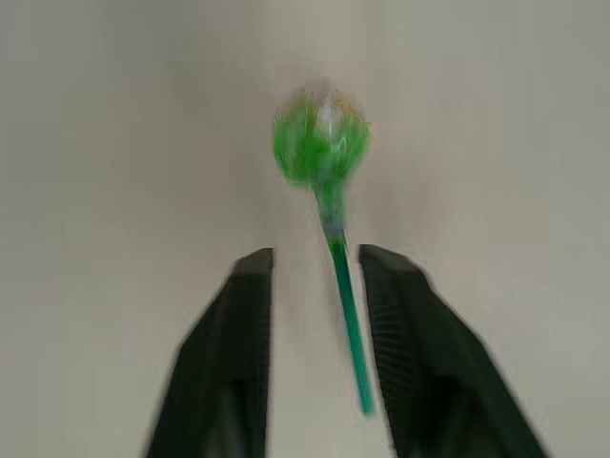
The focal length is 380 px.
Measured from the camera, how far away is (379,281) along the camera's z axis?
0.274 feet

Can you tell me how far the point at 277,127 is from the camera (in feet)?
0.352

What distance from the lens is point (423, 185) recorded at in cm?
11.8

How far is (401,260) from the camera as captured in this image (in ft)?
0.272

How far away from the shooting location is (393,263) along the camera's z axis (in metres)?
0.081

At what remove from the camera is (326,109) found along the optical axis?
0.091 meters

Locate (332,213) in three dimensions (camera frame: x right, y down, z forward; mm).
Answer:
(10, -3, 105)

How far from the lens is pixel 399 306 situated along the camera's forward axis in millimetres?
70

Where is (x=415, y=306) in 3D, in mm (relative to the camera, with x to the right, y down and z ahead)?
(22, 15, 69)

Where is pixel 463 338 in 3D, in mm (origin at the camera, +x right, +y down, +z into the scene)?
(30, 20, 66)

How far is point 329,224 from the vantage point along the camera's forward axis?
0.330 feet

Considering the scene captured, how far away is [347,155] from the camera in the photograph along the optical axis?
0.313ft
